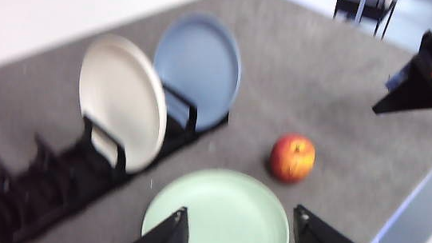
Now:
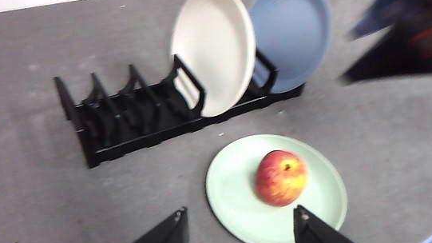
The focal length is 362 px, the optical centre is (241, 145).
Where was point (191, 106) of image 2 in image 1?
[113, 163]
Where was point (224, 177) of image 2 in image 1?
hidden
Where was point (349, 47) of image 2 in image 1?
[267, 63]
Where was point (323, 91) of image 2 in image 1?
[248, 114]
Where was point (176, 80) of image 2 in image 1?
[92, 138]
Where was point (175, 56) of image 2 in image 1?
[84, 116]
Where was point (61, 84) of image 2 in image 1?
out of view
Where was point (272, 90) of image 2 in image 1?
[198, 124]
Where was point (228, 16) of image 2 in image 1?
[130, 64]
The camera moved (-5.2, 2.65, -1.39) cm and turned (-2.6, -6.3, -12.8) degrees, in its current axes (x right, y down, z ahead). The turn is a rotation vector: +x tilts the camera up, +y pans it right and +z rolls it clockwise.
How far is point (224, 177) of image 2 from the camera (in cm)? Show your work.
Same point in image 1: hidden, so can't triangulate
Depth by eye ≈ 53.9 cm
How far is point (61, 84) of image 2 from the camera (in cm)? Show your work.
Same point in image 1: out of view, so can't triangulate
Depth by eye ≈ 52.9 cm
